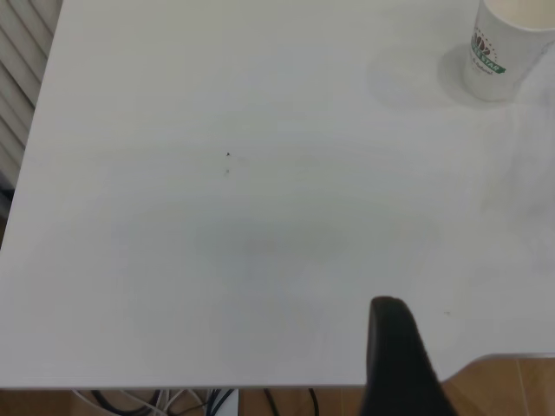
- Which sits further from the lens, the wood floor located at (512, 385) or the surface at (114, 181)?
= wood floor located at (512, 385)
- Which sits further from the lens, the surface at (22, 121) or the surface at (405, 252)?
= surface at (22, 121)
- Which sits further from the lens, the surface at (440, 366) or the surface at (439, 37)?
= surface at (439, 37)
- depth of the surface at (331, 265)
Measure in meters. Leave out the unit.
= 0.494
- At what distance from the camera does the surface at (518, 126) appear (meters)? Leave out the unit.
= 0.549
